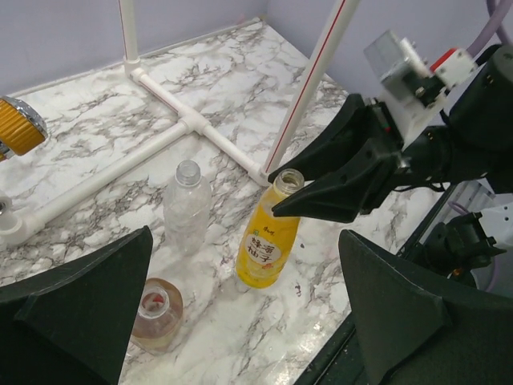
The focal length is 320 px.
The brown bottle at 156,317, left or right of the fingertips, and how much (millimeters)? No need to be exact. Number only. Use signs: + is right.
-95

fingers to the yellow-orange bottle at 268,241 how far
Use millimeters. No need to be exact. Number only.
214

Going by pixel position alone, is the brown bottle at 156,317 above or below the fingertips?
Below.

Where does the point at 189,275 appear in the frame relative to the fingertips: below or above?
Below.

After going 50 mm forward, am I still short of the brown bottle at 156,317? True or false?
False.

